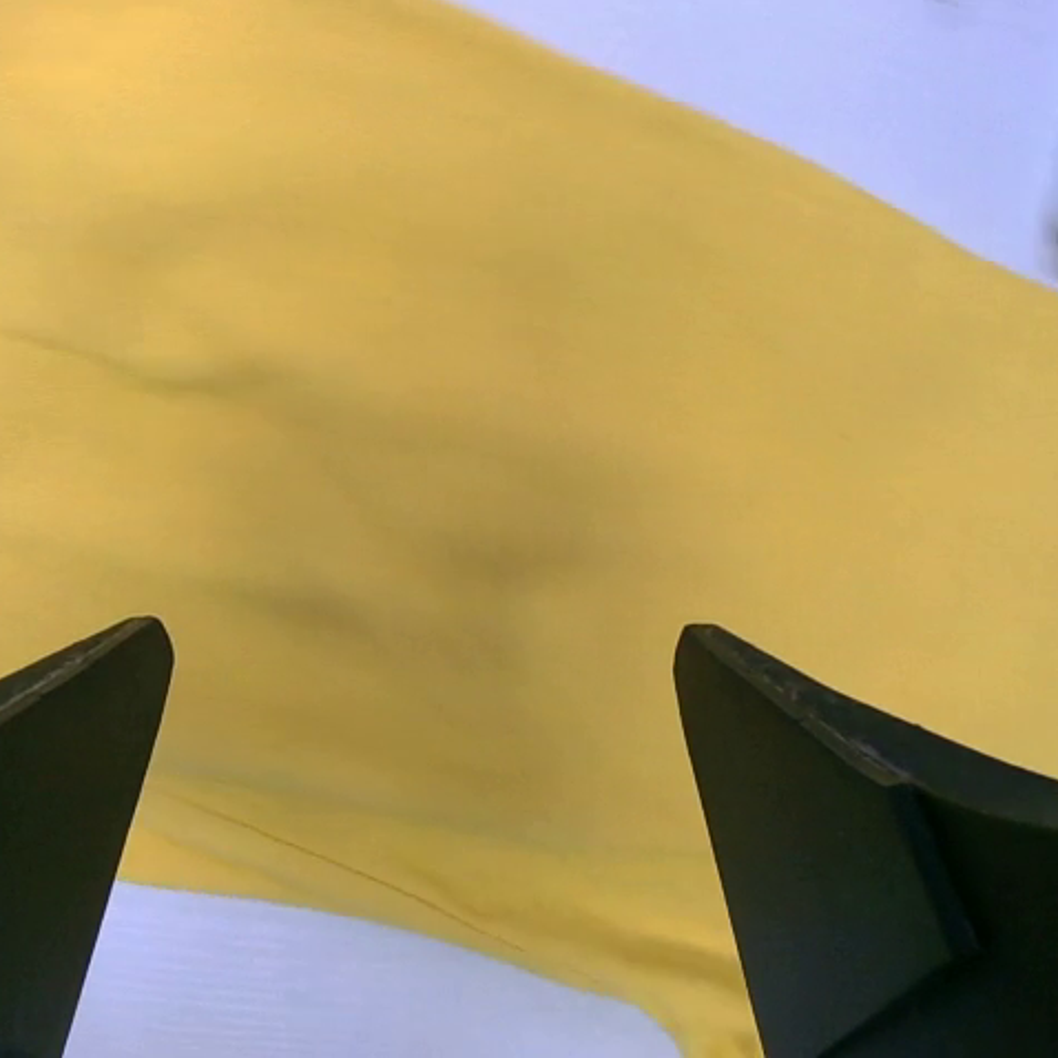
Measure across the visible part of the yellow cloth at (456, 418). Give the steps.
Real size ~ 27.1 cm
Edges: (305, 901), (568, 62)
Size in pixels = sqrt((568 - 305)**2 + (901 - 62)**2) = 879 px
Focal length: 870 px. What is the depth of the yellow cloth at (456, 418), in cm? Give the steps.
Distance = focal length * real size / size in pixels = 870 * 27.1 / 879 = 26.8 cm
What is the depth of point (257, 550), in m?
0.260
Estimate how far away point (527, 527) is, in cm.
27.1
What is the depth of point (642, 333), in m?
0.268
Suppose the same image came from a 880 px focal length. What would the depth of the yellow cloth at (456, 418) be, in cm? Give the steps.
Distance = focal length * real size / size in pixels = 880 * 27.1 / 879 = 27.1 cm
